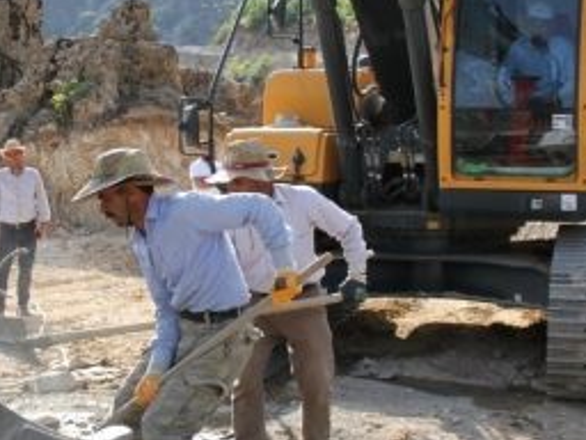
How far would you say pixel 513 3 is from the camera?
877 cm

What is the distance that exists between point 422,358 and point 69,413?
9.36 feet

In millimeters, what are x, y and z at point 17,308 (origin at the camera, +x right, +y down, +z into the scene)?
(-2373, 762, 12220)

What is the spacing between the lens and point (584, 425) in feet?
26.3

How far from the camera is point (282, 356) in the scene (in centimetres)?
895

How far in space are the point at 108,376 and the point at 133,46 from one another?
13.2 metres

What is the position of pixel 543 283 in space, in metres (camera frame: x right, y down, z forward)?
(1.52, 0.38, 8.91)

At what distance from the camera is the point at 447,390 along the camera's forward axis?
8.91m

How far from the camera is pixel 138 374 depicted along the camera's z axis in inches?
239

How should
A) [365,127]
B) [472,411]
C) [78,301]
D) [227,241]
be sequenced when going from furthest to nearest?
[78,301]
[365,127]
[472,411]
[227,241]

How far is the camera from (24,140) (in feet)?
68.8

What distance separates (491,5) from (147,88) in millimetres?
13279

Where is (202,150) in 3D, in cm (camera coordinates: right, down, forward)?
(-64, -49, 1008)

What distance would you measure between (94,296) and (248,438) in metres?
8.66

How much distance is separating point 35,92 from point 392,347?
13.1 metres

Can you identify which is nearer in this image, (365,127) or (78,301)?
(365,127)

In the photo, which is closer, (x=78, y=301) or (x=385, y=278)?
(x=385, y=278)

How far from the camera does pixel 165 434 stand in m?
5.43

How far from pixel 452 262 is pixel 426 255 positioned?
17 cm

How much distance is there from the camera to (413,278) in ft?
30.6

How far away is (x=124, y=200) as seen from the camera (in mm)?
5383

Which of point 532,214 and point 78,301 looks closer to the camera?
point 532,214

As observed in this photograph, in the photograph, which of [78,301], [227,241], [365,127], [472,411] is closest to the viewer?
[227,241]
